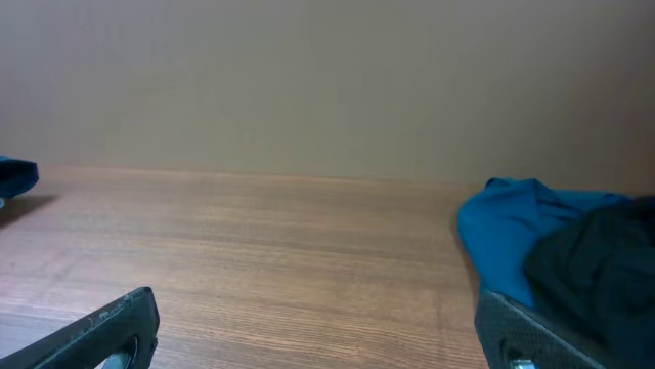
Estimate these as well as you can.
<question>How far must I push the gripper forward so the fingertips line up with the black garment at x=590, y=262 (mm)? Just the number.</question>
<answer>175</answer>
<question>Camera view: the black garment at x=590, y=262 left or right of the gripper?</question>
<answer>right</answer>
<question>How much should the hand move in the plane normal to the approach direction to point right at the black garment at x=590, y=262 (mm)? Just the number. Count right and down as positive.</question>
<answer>[243, 121]</answer>
